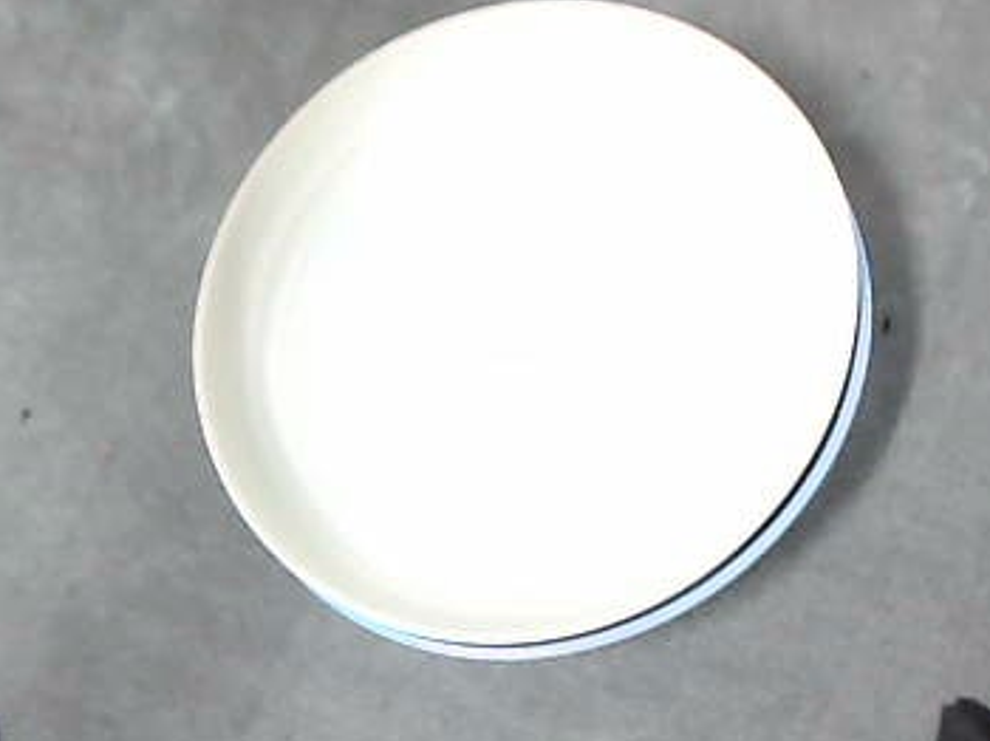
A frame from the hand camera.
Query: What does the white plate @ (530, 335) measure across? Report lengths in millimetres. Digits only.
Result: 202
